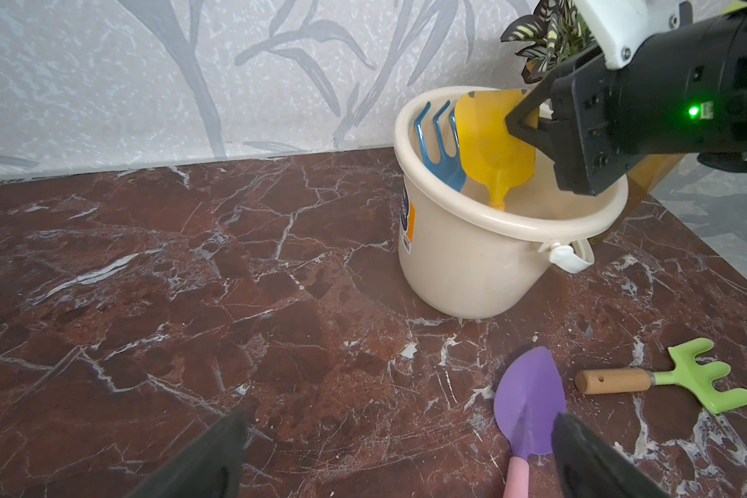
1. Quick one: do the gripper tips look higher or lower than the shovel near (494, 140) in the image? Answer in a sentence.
In the image, the gripper tips appear lower than the shovel near (494, 140).
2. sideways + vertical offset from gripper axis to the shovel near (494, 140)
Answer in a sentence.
To center the shovel near (494, 140) on the tool axis, the gripper moves 8.6 cm right and 4.7 cm up.
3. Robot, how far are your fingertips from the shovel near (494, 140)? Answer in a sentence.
Distance from the claw tips to the shovel near (494, 140) is estimated at 24.4 cm.
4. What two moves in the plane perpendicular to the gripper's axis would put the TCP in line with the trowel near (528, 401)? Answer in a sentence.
In the end effector's frame, pointing the fingers straight at the trowel near (528, 401) calls for a shift of 14.0 cm right and 19.2 cm down.
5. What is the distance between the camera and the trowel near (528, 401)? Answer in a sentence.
The image puts the trowel near (528, 401) at a depth of 33.1 cm.
